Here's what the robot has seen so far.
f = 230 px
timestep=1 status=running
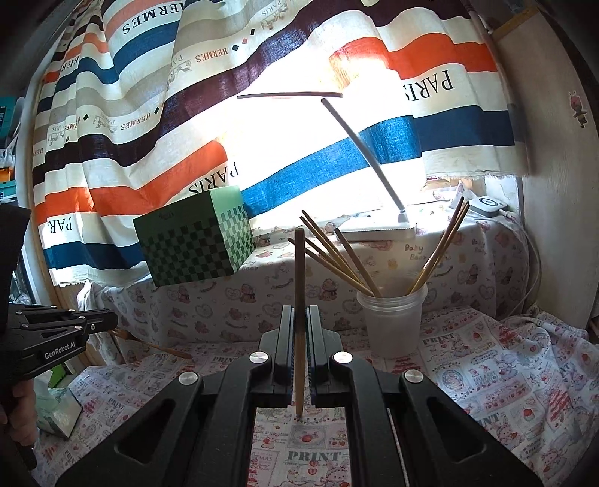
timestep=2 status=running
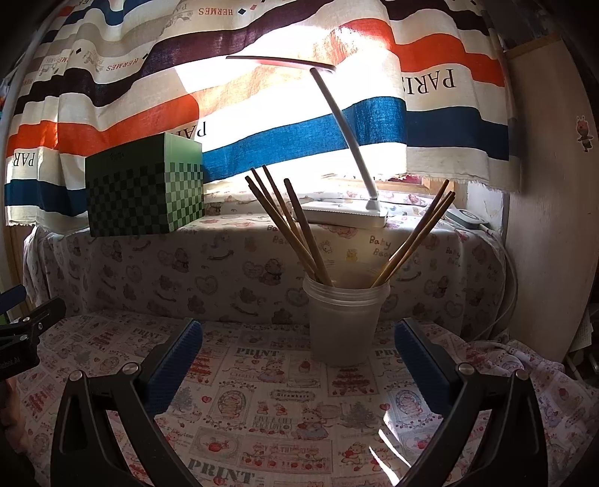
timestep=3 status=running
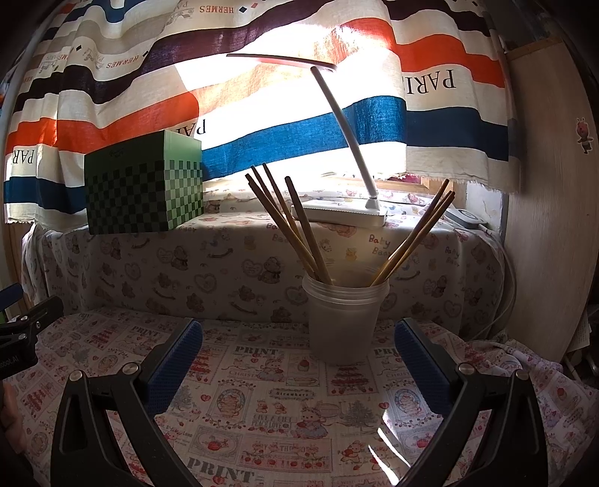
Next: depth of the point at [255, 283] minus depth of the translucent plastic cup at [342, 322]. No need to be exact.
Estimated 0.08 metres.
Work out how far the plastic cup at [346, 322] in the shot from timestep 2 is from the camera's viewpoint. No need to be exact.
It's 0.22 metres away.
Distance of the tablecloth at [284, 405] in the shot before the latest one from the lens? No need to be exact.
The tablecloth at [284, 405] in the shot before the latest one sits about 0.19 metres away.
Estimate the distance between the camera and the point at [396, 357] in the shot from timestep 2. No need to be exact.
It's roughly 0.25 metres from the lens.
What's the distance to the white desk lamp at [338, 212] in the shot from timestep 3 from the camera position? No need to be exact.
I'd estimate 0.29 metres.
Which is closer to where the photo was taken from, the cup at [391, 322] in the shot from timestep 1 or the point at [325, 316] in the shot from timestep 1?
That's the cup at [391, 322] in the shot from timestep 1.
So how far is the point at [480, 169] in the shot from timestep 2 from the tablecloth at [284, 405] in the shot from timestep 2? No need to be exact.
The distance is about 0.39 metres.
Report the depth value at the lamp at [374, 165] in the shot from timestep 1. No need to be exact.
I'd say 0.32 metres.
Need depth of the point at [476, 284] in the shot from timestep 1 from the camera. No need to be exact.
Roughly 0.33 metres from the viewpoint.
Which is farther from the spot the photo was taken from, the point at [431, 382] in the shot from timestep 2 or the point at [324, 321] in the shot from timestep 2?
My answer is the point at [324, 321] in the shot from timestep 2.
